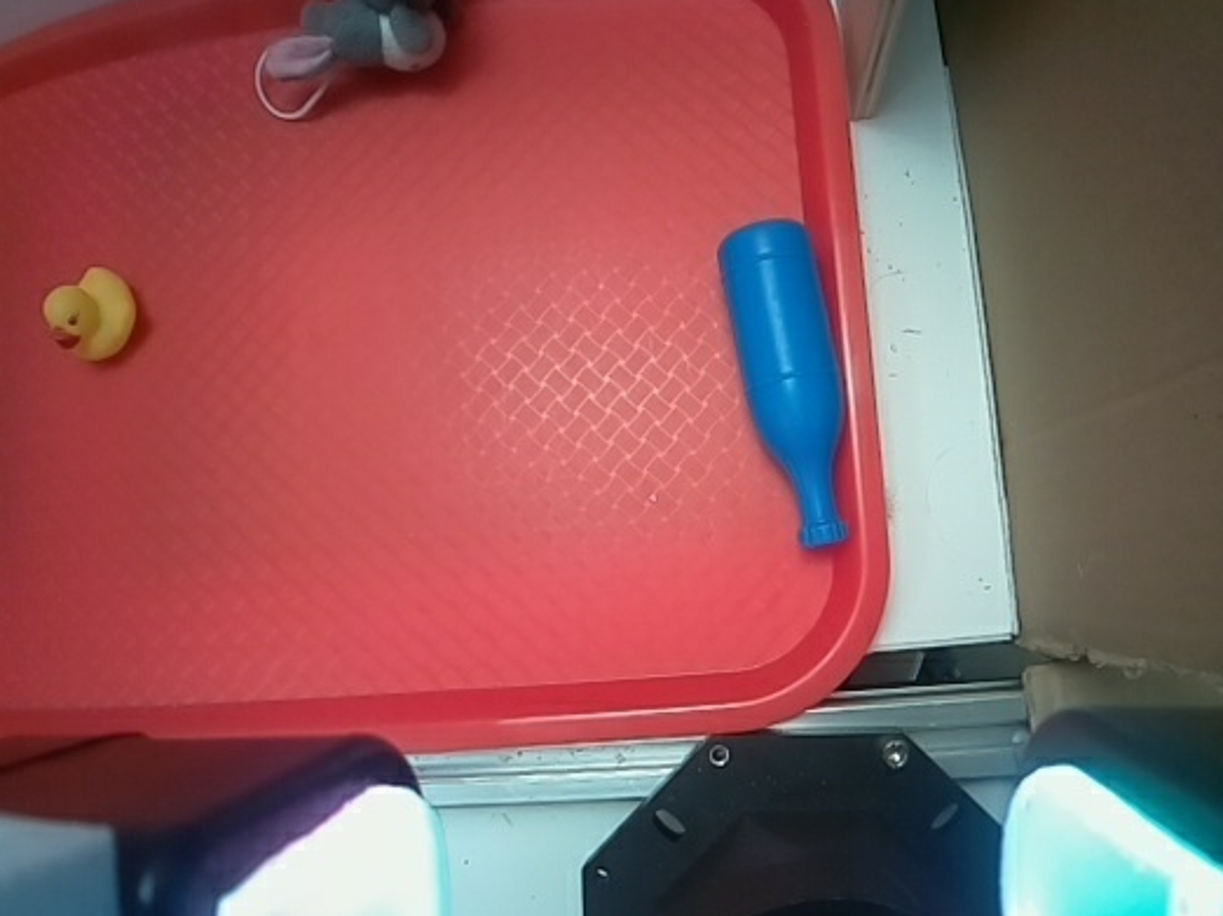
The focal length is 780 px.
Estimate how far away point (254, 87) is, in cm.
29.7
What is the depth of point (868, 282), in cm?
29.6
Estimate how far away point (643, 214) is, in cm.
29.5
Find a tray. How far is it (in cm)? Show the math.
Position in the image: (692, 692)
Endpoints: (427, 75), (438, 751)
Size in pixels = sqrt((438 - 427)**2 + (751 - 75)**2) = 676 px
Actual size ~ 26.0 cm
Distance = focal length * actual size / size in pixels = 780 * 26.0 / 676 = 30.0 cm
